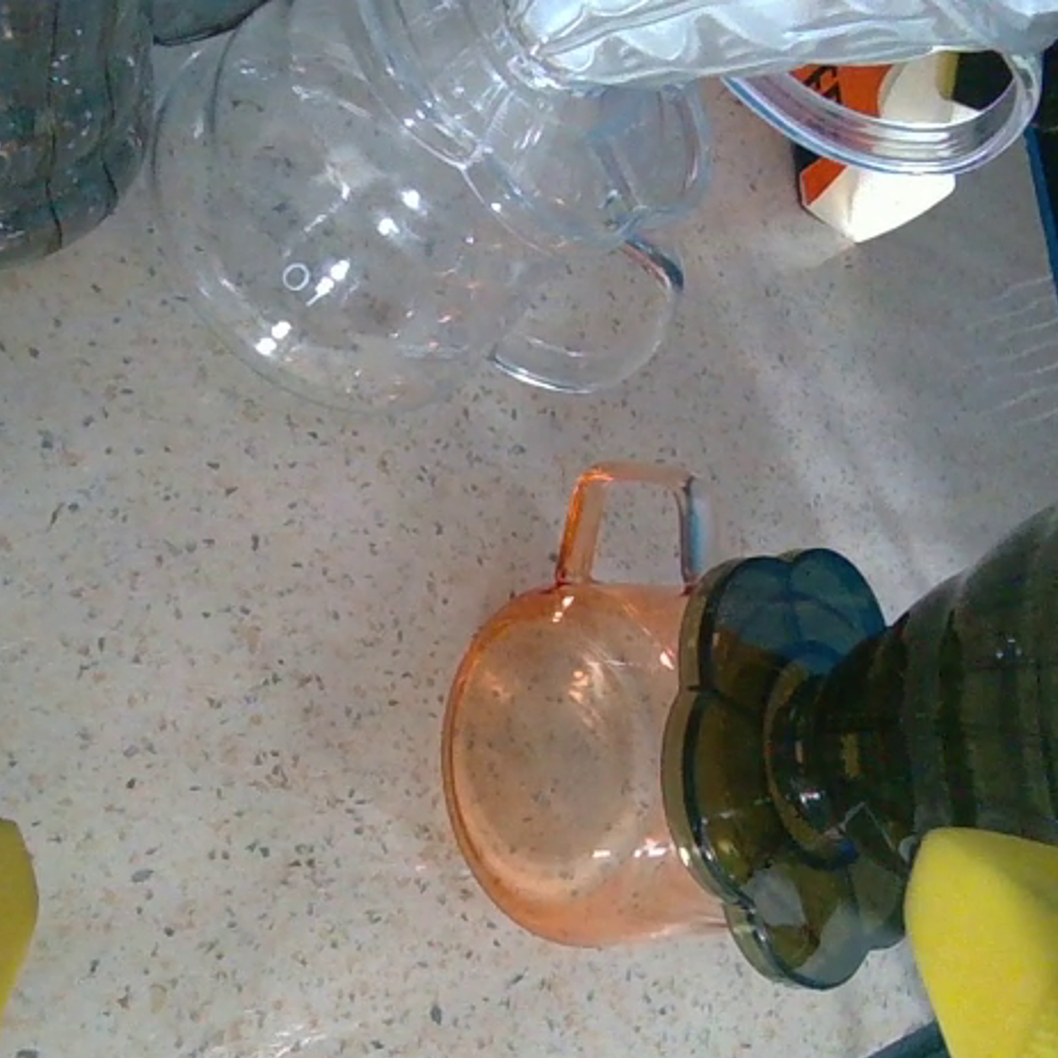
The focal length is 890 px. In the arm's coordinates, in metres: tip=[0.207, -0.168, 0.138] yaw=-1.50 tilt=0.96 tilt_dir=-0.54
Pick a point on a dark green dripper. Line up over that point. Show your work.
Dark green dripper: at (1015, 707)
Spot straight below the gripper: (94, 827)
Error right in the picture ≈ 0.085 m
Error up in the picture ≈ 0.020 m
Picture right, in the arm's axes = (cos(yaw), sin(yaw)) = (cos(-1.50), sin(-1.50)) = (0.071, -0.997)
Picture up, in the arm's axes = (-sin(yaw), cos(yaw)) = (0.997, 0.071)
Move = error right × picture right + error up × picture up = 0.085 × (0.071, -0.997) + 0.020 × (0.997, 0.071) = (0.026, -0.083) m
Target = tip + move = (0.207, -0.168) + (0.026, -0.083) = (0.233, -0.251) m
Distance to move = √(0.026² + (-0.083)²) = 0.087 m
Already lined up (within 0.02 m)? 0.087 ≥ 0.02, so no
